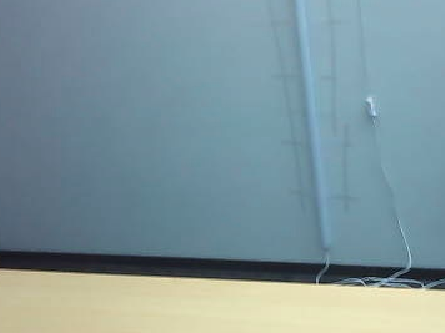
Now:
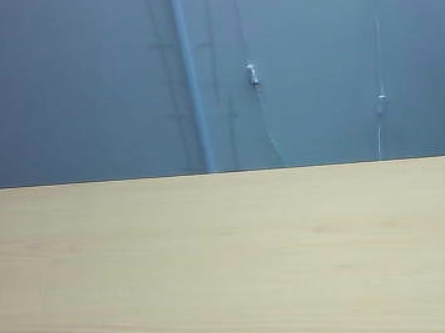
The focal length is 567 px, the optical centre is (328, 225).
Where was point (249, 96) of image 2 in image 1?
[366, 128]
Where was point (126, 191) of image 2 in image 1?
[277, 301]
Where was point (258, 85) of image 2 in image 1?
[375, 118]
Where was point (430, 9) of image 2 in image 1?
out of view
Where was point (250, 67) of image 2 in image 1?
[369, 101]
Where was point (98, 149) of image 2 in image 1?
[216, 168]
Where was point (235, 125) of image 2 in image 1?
[349, 155]
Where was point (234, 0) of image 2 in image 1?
[360, 35]
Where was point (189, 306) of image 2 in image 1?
out of view
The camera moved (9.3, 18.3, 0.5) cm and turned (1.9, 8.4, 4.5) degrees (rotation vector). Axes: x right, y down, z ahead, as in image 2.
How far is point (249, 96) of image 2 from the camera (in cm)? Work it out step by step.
In image 1: (366, 128)
Lens distortion: small
Corrected for the turn = (366, 128) rotated by (-1.9, -8.4, -4.5) degrees = (276, 148)
Shift in y = 148 − 96 = 52 px
Pixels from centre = 148 − 225 = -77 px
Depth = (focal length × move down − pixels from centre × move ahead) ÷ shift = (567 × 18.3 − (-77) × 0.5) ÷ 52 = (10376.1 − (-38.5)) ÷ 52 = 10414.6 ÷ 52 = 200.3 cm
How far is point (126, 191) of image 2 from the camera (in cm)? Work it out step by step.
In image 1: (277, 301)
Lens distortion: small
Corrected for the turn = (277, 301) rotated by (-1.9, -8.4, -4.5) degrees = (198, 329)
Shift in y = 329 − 191 = 138 px
Pixels from centre = 329 − 225 = 104 px
Depth = (focal length × move down − pixels from centre × move ahead) ÷ shift = (567 × 18.3 − 104 × 0.5) ÷ 138 = (10376.1 − 52) ÷ 138 = 10324.1 ÷ 138 = 74.8 cm
